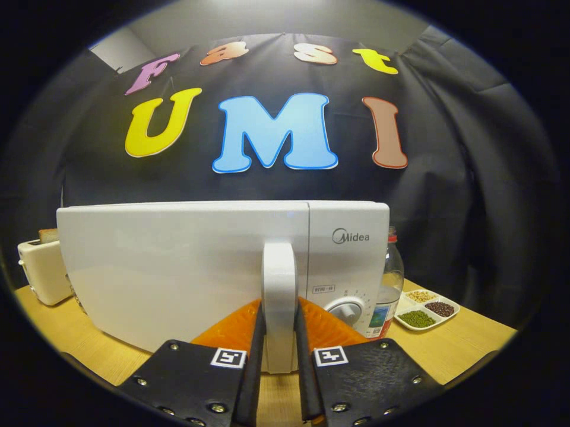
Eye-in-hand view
At what distance from the camera does the surface at (350,296) appear? [inches] Number only.
5.7
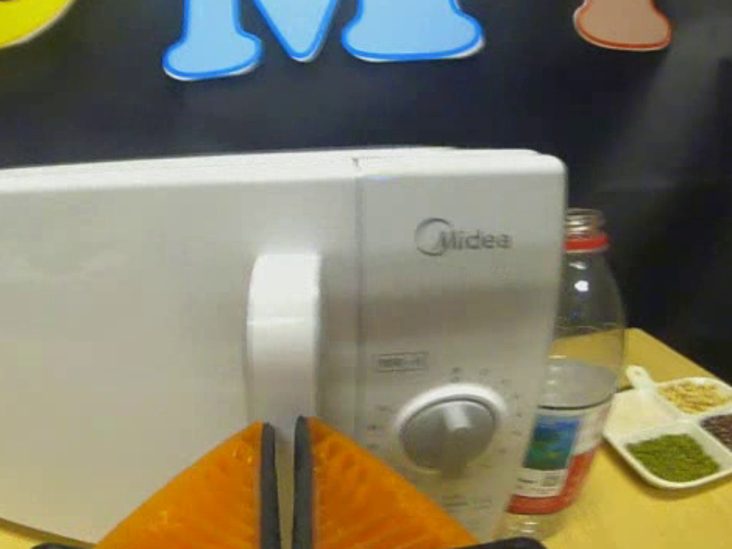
At what distance from the camera does the white boxy microwave seen at (181,329) appear? [inches] Number only.
6.5
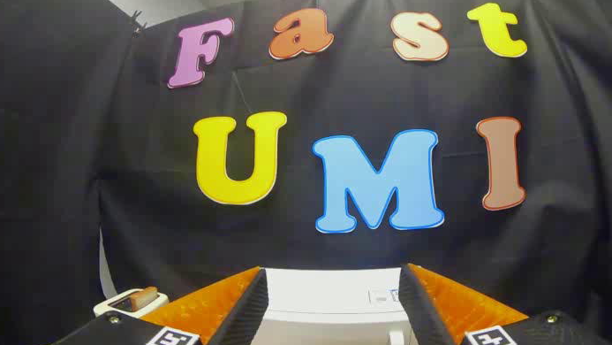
At what distance from the camera does the white microwave seen at (329,343) appear? [inches] Number only.
14.6
